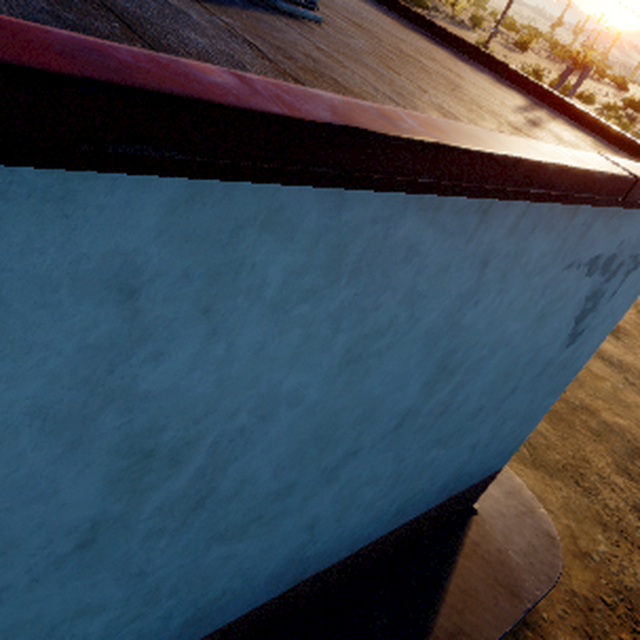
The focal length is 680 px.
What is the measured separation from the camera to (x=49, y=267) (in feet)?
6.58

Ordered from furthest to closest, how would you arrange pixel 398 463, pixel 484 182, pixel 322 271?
pixel 398 463, pixel 484 182, pixel 322 271

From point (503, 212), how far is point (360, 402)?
147cm

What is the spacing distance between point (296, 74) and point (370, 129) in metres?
1.09

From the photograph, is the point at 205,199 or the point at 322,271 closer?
the point at 205,199

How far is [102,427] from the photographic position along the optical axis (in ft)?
8.99

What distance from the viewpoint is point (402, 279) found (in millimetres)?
3562

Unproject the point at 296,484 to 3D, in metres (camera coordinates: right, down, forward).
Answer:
(-0.15, 1.05, 4.57)

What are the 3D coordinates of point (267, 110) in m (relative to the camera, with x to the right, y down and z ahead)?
(-0.16, -0.65, 2.03)

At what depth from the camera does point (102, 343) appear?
2.39m

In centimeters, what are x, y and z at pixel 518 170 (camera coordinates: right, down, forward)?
(101, -78, 337)

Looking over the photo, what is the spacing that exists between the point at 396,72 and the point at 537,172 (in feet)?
5.59

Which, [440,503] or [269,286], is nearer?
[269,286]

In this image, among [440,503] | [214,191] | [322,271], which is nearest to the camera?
[214,191]

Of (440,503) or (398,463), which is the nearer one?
(398,463)

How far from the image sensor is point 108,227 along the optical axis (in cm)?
204

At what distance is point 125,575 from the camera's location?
12.5ft

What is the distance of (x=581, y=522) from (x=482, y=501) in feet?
6.01

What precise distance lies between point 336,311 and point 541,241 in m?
1.91

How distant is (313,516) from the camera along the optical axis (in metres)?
5.24

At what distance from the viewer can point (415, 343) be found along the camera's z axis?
426 cm

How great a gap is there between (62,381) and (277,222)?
0.95 metres

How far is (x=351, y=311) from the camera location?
343cm
